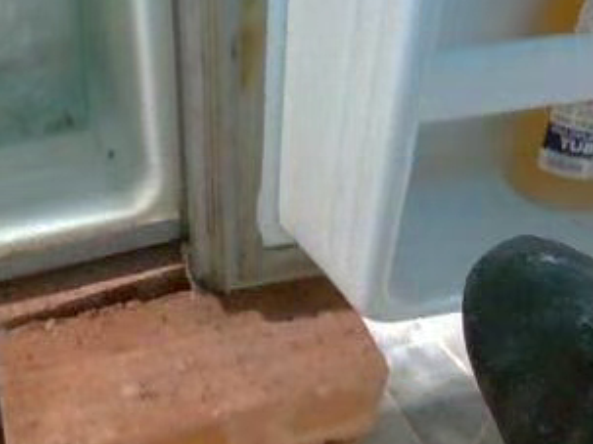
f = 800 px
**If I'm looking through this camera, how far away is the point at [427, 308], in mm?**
Roughly 337mm.

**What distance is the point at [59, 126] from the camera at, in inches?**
Roughly 18.7in from the viewpoint.

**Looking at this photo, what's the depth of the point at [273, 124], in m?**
About 0.339m from the camera.

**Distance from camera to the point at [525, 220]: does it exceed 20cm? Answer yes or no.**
Yes.

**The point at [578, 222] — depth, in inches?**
14.6in or so.

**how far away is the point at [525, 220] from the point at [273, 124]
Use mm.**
119mm

